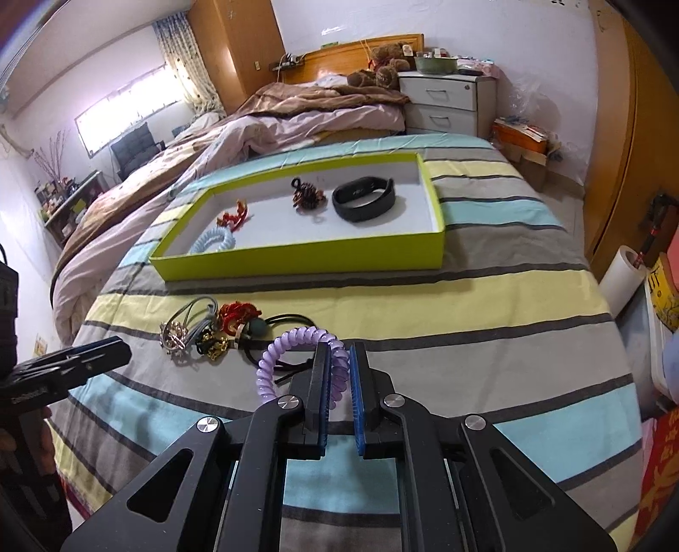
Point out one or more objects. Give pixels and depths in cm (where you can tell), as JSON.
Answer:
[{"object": "blue coiled tie", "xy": [213, 239]}, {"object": "red ornament", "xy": [232, 218], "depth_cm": 27.3}, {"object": "coiled purple hair tie", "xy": [293, 361]}, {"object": "black wristband", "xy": [364, 200]}, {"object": "green box", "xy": [297, 259], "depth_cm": 19.1}]

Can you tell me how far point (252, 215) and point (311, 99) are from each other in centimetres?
122.4

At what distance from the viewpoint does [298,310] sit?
18.5 cm

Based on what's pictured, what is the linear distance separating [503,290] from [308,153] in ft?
1.177

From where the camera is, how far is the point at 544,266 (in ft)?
0.520

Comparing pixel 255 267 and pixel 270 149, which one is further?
pixel 270 149

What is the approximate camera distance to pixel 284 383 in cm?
14.8

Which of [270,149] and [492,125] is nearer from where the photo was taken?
[270,149]

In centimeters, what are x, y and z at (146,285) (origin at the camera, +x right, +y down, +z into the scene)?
(-22.6, 0.0, 24.9)

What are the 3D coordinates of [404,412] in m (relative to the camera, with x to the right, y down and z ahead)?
(0.021, 0.039, 0.073)

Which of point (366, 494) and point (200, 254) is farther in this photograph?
point (200, 254)

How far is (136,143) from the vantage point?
1706 millimetres

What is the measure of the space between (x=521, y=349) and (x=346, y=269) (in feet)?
0.445

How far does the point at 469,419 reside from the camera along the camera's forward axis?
0.212ft

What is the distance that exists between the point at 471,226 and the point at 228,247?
231mm

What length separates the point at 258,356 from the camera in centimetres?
16.5

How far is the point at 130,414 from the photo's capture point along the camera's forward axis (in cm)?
14.1

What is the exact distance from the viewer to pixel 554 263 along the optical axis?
0.157 meters
